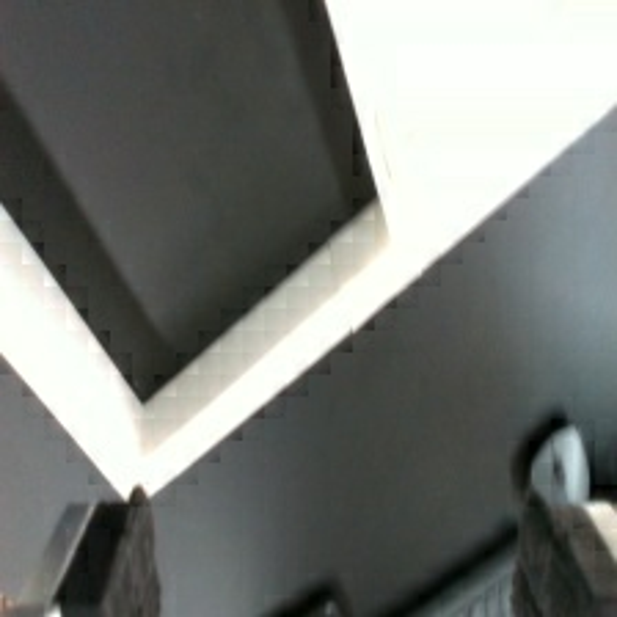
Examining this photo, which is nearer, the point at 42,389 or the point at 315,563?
the point at 42,389

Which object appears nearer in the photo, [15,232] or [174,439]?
[15,232]

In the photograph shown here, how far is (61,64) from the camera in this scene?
218 millimetres

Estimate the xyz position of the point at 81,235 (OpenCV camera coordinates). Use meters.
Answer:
(-0.135, -0.022, 0.255)

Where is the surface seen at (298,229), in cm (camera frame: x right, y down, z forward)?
(-0.9, -2.8, 28.8)

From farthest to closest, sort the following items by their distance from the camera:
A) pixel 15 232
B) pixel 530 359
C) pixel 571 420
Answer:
pixel 571 420 > pixel 530 359 > pixel 15 232

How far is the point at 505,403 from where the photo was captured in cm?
41.7

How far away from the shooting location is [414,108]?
266mm

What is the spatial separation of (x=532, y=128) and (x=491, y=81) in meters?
0.030

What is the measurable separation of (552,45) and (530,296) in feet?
0.447

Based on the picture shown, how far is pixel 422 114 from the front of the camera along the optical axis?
0.269m

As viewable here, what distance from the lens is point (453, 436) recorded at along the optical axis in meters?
0.420

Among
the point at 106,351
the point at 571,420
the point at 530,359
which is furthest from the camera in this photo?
the point at 571,420

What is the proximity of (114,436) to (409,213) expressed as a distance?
20.5cm

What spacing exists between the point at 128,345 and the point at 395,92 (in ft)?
0.646

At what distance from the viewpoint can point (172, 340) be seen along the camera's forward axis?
0.984 ft

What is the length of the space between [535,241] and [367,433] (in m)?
0.163

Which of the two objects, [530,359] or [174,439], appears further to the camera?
[530,359]

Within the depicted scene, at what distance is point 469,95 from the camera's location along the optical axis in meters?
0.273

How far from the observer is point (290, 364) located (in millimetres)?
291

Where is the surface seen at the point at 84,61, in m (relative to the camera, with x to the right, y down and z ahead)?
(-0.115, -0.068, 0.219)

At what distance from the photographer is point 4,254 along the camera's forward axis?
0.231m

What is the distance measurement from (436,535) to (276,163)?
336 mm
